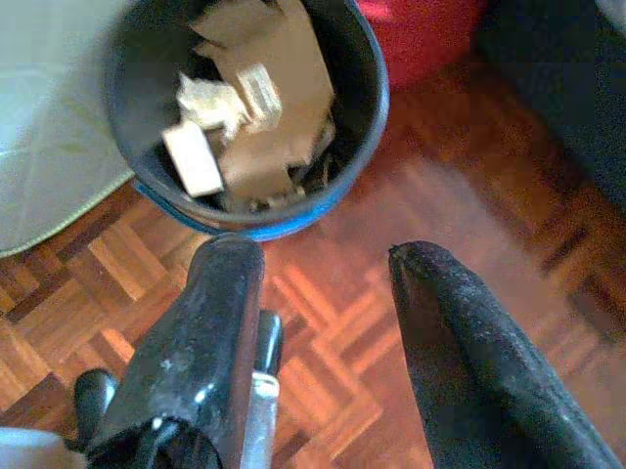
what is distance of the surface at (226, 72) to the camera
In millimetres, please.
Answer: 513 millimetres
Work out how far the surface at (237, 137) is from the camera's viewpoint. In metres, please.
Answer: 0.506 metres
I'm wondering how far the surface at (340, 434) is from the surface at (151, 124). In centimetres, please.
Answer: 57.5 centimetres
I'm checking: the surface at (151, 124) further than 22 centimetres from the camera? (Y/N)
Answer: Y
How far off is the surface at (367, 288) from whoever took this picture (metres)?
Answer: 0.708 metres
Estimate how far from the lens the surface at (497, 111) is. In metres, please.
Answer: 0.809 metres
